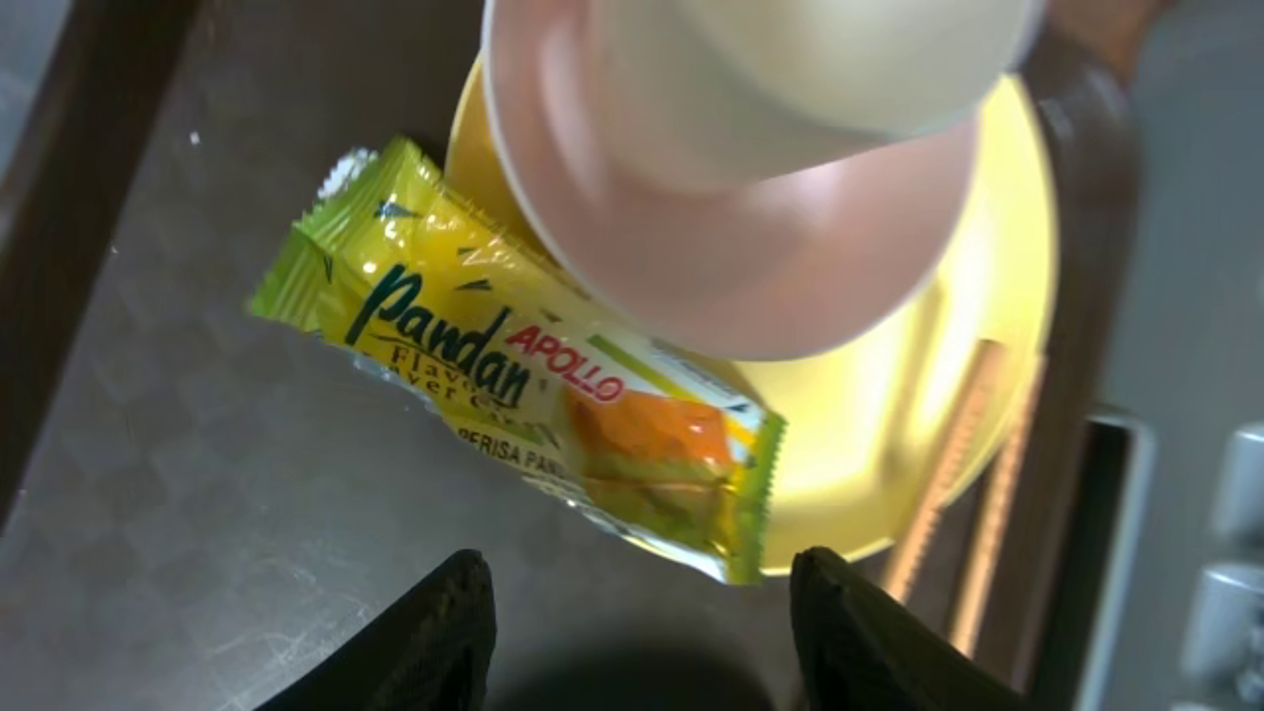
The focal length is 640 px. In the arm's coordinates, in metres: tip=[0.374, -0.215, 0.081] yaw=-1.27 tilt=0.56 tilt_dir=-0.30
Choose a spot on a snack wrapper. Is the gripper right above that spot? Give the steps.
Snack wrapper: pixel (401, 277)
Where the gripper would land: (560, 509)
Offset right in the image ≈ -0.033 m
Offset up in the image ≈ 0.049 m
Image right, in the arm's axes = (cos(yaw), sin(yaw)) = (cos(-1.27), sin(-1.27)) = (0.296, -0.955)
Image up, in the arm's axes = (-sin(yaw), cos(yaw)) = (0.955, 0.296)
Move = offset right × image right + offset up × image up = -0.033 × (0.296, -0.955) + 0.049 × (0.955, 0.296) = (0.037, 0.046) m
Goal = tip + move = (0.374, -0.215) + (0.037, 0.046) = (0.411, -0.169) m
Length of the move = √(0.037² + 0.046²) = 0.059 m
Lined up (within 0.02 m)? 0.059 ≥ 0.02, so no
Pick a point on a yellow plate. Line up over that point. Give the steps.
Yellow plate: pixel (862, 395)
Where the gripper would land: (560, 509)
Offset right in the image ≈ 0.102 m
Offset up in the image ≈ 0.022 m
Image right, in the arm's axes = (cos(yaw), sin(yaw)) = (cos(-1.27), sin(-1.27)) = (0.296, -0.955)
Image up, in the arm's axes = (-sin(yaw), cos(yaw)) = (0.955, 0.296)
Move = offset right × image right + offset up × image up = 0.102 × (0.296, -0.955) + 0.022 × (0.955, 0.296) = (0.051, -0.091) m
Goal = tip + move = (0.374, -0.215) + (0.051, -0.091) = (0.425, -0.306) m
Length of the move = √(0.051² + (-0.091)²) = 0.104 m
Lined up before moving (within 0.02 m)? 0.104 ≥ 0.02, so no
